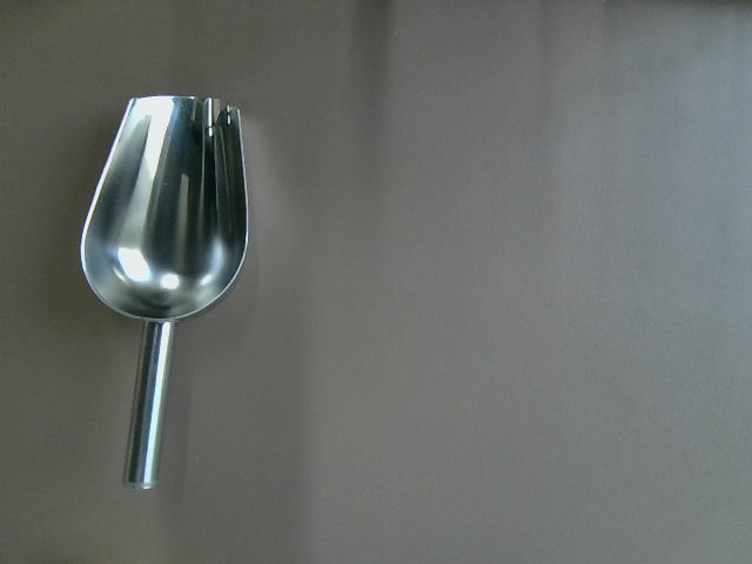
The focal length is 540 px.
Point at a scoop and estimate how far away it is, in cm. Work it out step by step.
Pixel: (162, 241)
Edges: (81, 262), (210, 305)
Span in the image = √((210 − 81)² + (305 − 262)²) = 136 px
Real span ≈ 7.7 cm
Distance = focal length × real span ÷ span in the image = 540 × 7.7 ÷ 136 = 30.6 cm
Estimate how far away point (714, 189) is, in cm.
35.2
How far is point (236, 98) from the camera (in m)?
0.35
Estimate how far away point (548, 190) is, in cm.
35.4
